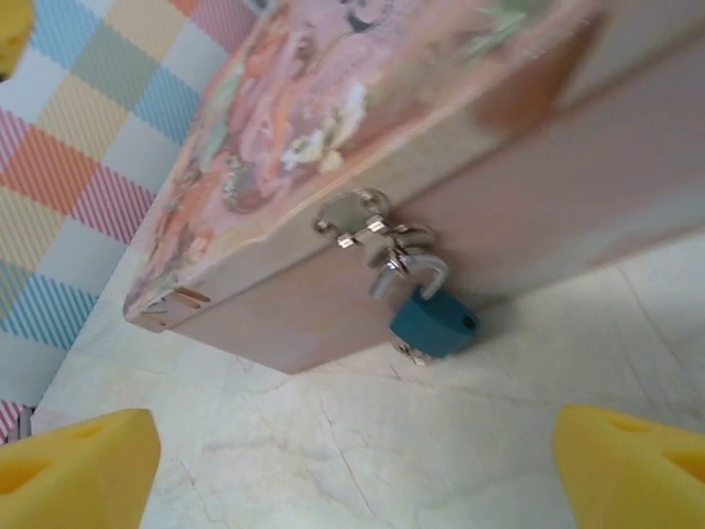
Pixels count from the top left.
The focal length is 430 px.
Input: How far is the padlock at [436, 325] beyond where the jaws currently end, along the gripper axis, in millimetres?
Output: Approximately 51 mm.
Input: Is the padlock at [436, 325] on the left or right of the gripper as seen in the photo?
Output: That's right.
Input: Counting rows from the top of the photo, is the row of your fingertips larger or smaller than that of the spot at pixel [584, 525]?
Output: The row number is smaller for the fingertips.
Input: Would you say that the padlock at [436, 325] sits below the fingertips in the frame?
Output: No.
